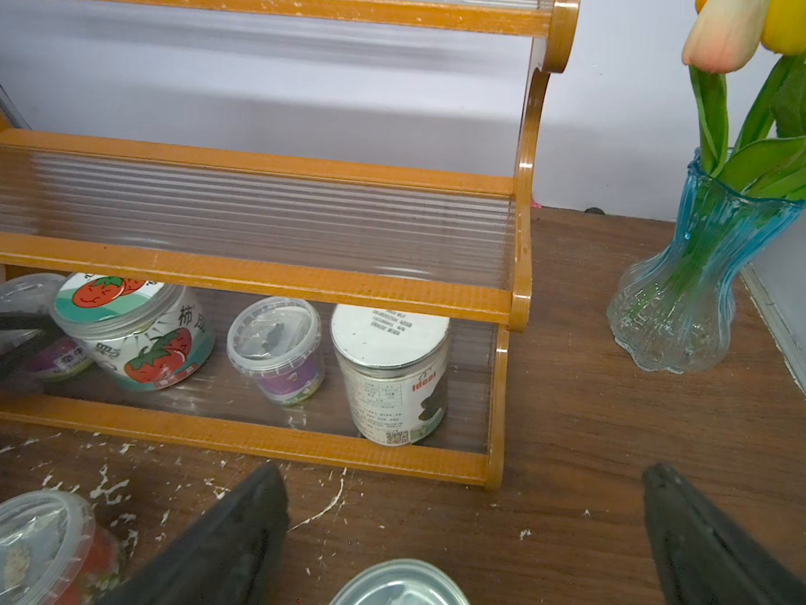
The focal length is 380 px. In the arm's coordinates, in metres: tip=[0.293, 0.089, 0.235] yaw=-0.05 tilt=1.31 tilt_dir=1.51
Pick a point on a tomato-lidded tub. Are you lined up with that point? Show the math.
Tomato-lidded tub: at (140, 325)
Where the gripper would land, going straight down: (452, 590)
Error right in the image ≈ -0.247 m
Error up in the image ≈ 0.155 m
Image right, in the arm's axes = (cos(yaw), sin(yaw)) = (cos(-0.05), sin(-0.05)) = (0.999, -0.050)
Image up, in the arm's axes = (-sin(yaw), cos(yaw)) = (0.050, 0.999)
Move = error right × image right + error up × image up = -0.247 × (0.999, -0.050) + 0.155 × (0.050, 0.999) = (-0.239, 0.167) m
Target = tip + move = (0.293, 0.089) + (-0.239, 0.167) = (0.054, 0.256) m
Length of the move = √((-0.239)² + 0.167²) = 0.292 m
Lined up (within 0.02 m)? 0.292 ≥ 0.02, so no
